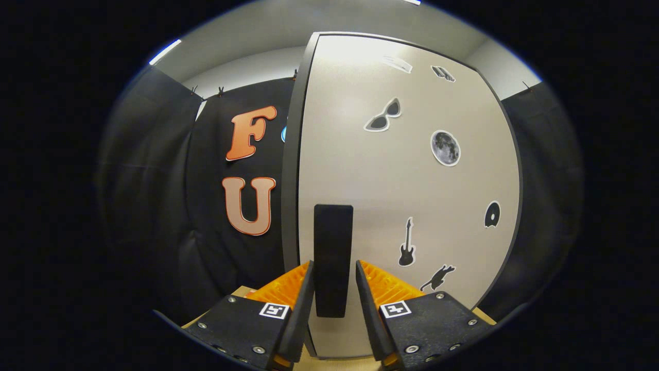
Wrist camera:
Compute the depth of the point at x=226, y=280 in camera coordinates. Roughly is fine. Approximately 0.66 m
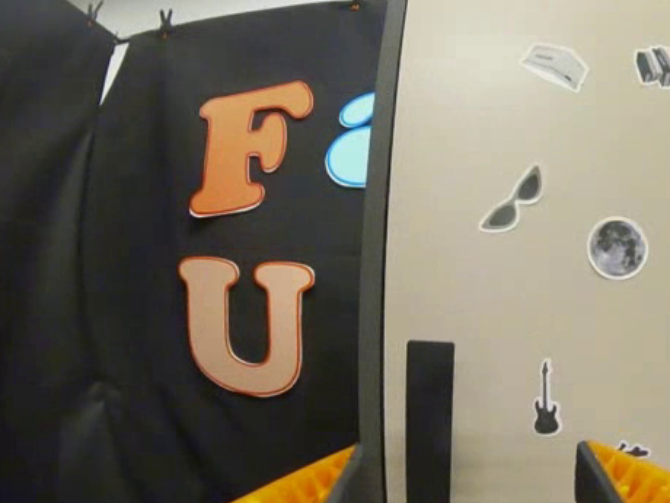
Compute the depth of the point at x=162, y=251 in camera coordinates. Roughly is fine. Approximately 0.98 m
